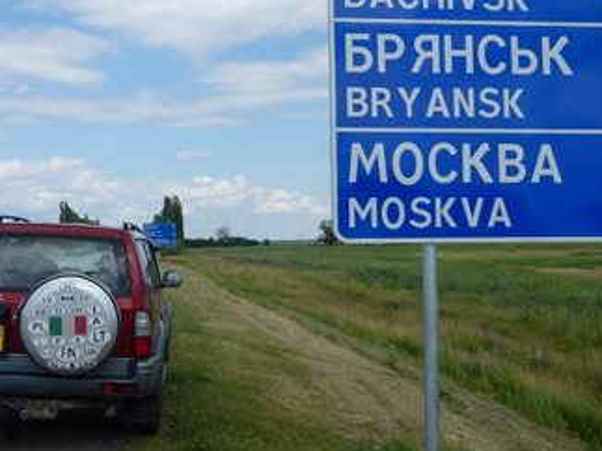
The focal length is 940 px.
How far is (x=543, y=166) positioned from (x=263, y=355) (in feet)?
30.8

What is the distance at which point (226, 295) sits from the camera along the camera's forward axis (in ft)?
102

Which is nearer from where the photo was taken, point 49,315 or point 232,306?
point 49,315

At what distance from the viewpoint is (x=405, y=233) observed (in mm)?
4837

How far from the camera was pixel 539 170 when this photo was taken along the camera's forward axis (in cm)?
498

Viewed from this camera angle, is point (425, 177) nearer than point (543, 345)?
Yes

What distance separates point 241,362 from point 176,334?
9.57 ft

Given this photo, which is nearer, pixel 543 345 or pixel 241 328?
pixel 241 328

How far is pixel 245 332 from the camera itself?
674 inches

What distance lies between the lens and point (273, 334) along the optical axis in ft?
59.5

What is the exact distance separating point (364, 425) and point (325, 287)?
3690 cm

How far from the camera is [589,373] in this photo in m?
17.3

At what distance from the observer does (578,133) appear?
503cm

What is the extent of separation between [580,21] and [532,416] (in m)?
9.12

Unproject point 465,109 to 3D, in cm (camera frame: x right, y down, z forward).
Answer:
(84, -60, 494)

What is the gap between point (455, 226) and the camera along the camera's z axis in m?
4.91

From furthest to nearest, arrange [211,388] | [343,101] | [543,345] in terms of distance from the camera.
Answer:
[543,345] → [211,388] → [343,101]

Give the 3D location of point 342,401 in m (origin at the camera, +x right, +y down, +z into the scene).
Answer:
(0.46, 2.00, 10.87)

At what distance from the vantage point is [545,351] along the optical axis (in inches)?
830

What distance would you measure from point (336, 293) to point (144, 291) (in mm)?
35447

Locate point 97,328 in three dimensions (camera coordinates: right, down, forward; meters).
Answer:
(-1.55, 0.79, 7.14)

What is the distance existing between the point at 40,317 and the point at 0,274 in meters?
0.67

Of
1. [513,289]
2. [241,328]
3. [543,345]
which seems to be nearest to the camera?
[241,328]
